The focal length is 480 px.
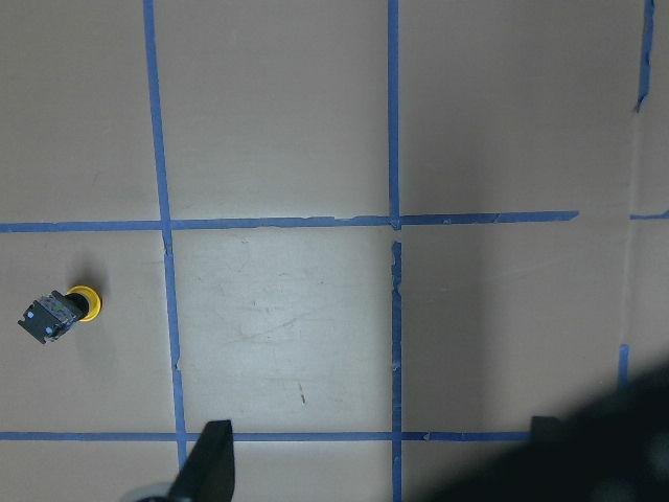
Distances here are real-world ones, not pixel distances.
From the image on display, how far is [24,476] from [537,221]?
2.086ft

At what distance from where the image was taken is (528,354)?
513 mm

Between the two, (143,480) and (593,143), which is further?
(143,480)

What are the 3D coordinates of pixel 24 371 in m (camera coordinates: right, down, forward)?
(-0.347, 0.134, 0.531)

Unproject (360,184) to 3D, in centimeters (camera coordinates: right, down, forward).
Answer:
(2.1, -6.6, 49.0)

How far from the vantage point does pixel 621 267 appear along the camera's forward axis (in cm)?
49.7

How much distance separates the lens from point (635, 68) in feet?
1.527

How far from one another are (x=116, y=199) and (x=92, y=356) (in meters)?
0.175

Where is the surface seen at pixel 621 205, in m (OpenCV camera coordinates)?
(0.285, -0.045, 0.487)

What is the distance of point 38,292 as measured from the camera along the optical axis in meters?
0.517

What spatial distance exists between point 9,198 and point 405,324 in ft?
1.422

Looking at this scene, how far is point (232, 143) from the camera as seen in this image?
0.486m

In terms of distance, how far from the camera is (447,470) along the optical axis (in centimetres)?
53.7

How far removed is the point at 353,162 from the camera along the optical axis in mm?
486

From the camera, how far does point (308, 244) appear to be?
19.71 inches

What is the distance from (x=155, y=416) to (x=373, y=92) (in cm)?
41.9

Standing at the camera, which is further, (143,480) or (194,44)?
(143,480)

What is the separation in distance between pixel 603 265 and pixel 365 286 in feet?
0.806

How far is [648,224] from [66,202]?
23.51 inches

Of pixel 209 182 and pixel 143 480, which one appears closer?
pixel 209 182

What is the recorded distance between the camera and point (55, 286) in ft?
1.689
